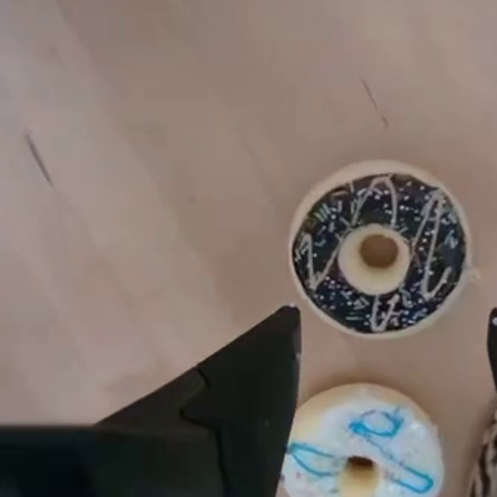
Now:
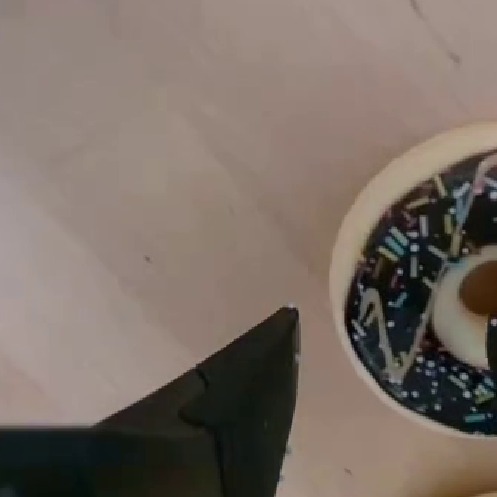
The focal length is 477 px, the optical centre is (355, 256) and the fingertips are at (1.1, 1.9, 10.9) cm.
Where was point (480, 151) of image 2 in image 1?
[376, 173]
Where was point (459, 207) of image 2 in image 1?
[359, 199]
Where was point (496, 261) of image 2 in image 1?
[380, 234]
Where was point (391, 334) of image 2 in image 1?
[314, 261]
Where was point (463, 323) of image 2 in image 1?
[354, 262]
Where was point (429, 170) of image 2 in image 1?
[350, 178]
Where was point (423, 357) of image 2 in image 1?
[329, 277]
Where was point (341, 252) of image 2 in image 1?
[298, 214]
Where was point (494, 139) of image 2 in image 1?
[386, 169]
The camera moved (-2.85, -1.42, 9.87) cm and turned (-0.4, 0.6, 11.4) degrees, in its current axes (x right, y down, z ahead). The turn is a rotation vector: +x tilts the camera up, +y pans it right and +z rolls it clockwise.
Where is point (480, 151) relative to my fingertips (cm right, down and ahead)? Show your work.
In image 1: (376, 173)
Lens distortion: small
With the camera's turn undone = (376, 173) rotated by (0.4, -0.6, -11.4) degrees = (354, 168)
Shift in x = 354 - 480 = -126 px
Pixels from centre = 354 - 355 = -1 px
Depth = (focal length × move right - pixels from centre × move ahead) / shift = (477 × (-2.85) - (-1) × 9.87) / (-126) = (-1359.45 - (-9.87)) / (-126) = -1349.58 / (-126) = 10.7 cm
Right of the camera = (x - centre x) × depth / focal length = (480 - 355) × 10.7 / 477 = 2.8 cm
Down from the camera = (y - centre y) × depth / focal length = (151 - 256) × 10.7 / 477 = -2.4 cm
Offset = (right, down, depth) - fingertips = (2.8, -2.4, 10.7) - (1.1, 1.9, 10.9) = (1.7, -4.3, -0.2) cm
If I closed now, would that point be between the fingertips? no
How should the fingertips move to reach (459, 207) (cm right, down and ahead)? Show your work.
In image 1: (359, 199)
Lens distortion: small
With the camera's turn undone = (359, 199) rotated by (0.4, -0.6, -11.4) degrees = (342, 196)
Shift in x = 342 - 459 = -117 px
Pixels from centre = 342 - 355 = -13 px
Depth = (focal length × move right - pixels from centre × move ahead) / shift = (477 × (-2.85) - (-13) × 9.87) / (-117) = (-1359.45 - (-128.31)) / (-117) = -1231.14 / (-117) = 10.5 cm
Right of the camera = (x - centre x) × depth / focal length = (459 - 355) × 10.5 / 477 = 2.3 cm
Down from the camera = (y - centre y) × depth / focal length = (207 - 256) × 10.5 / 477 = -1.1 cm
Offset = (right, down, depth) - fingertips = (2.3, -1.1, 10.5) - (1.1, 1.9, 10.9) = (1.2, -3.0, -0.4) cm
If I closed now, would that point be between the fingertips? no
